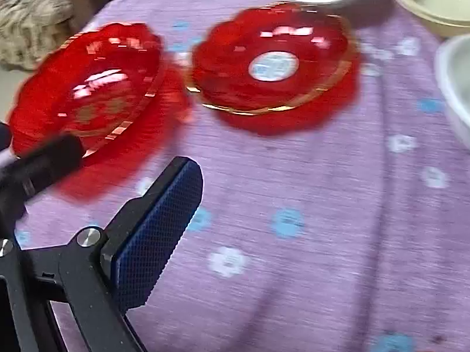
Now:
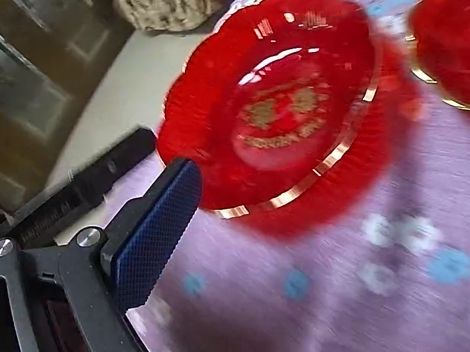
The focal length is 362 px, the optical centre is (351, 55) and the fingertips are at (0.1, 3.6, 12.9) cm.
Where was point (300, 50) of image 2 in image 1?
[119, 71]
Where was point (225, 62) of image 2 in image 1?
[64, 72]
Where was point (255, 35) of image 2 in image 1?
[87, 52]
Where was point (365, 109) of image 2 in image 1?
[142, 105]
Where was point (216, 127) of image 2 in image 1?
[51, 121]
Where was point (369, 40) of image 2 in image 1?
[158, 62]
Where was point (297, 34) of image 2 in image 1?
[118, 56]
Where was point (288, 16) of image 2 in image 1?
[113, 40]
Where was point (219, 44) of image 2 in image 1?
[61, 57]
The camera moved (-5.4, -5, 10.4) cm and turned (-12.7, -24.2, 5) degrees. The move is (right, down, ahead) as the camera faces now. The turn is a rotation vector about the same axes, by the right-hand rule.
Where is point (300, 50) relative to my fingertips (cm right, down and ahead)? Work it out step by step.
Match in image 1: (119, 71)
Lens distortion: too large to triangulate
Depth by eye ≈ 32.6 cm
Right of the camera = (x - centre x) × depth / focal length = (300 - 351) × 32.6 / 362 = -4.6 cm
Down from the camera = (y - centre y) × depth / focal length = (50 - 55) × 32.6 / 362 = -0.5 cm
Offset = (right, down, depth) - fingertips = (-4.6, -0.5, 32.6) - (0.1, 3.6, 12.9) = (-4.7, -4.1, 19.7) cm
Between the fingers? no
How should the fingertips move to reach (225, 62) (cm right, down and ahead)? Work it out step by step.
Match in image 1: (64, 72)
Lens distortion: too large to triangulate
Depth by eye ≈ 33.3 cm
Right of the camera ≈ -12.1 cm
Down from the camera ≈ 0.7 cm
Offset = (right, down, depth) - fingertips = (-12.1, 0.7, 33.3) - (0.1, 3.6, 12.9) = (-12.2, -2.9, 20.4) cm
Between the fingers? no
